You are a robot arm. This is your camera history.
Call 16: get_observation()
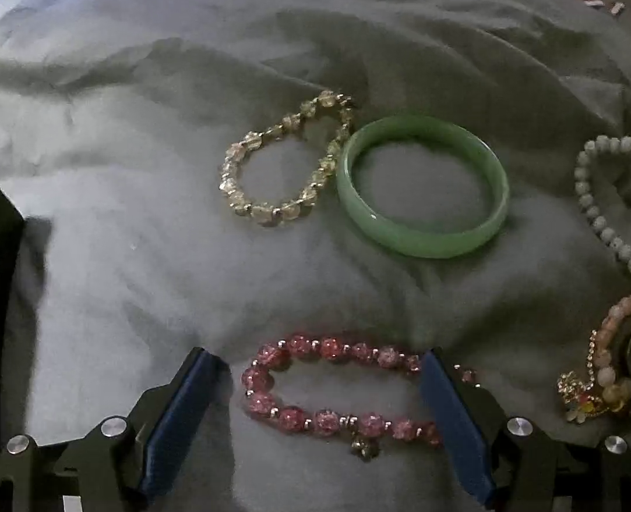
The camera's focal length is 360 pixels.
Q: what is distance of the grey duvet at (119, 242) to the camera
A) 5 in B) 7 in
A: A)
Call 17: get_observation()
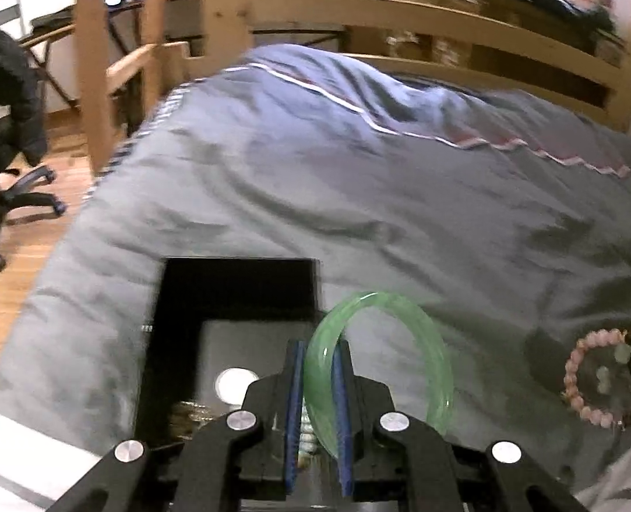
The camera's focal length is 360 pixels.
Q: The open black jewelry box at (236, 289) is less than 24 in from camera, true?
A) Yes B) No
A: A)
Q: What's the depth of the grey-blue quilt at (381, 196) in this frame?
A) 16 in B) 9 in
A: A)
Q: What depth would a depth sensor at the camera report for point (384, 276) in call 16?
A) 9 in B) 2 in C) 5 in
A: C)
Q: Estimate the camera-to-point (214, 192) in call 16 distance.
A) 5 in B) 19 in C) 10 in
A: A)
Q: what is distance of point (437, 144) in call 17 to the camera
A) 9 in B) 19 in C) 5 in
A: B)
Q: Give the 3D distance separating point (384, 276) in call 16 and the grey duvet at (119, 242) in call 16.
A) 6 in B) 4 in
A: B)
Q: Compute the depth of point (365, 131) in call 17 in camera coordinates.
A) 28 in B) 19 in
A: B)
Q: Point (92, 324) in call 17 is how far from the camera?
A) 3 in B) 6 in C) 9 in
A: C)
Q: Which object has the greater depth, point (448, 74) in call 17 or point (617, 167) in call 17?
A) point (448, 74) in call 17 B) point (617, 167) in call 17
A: A)
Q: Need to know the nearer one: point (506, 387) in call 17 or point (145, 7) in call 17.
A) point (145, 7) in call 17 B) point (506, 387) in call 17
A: B)
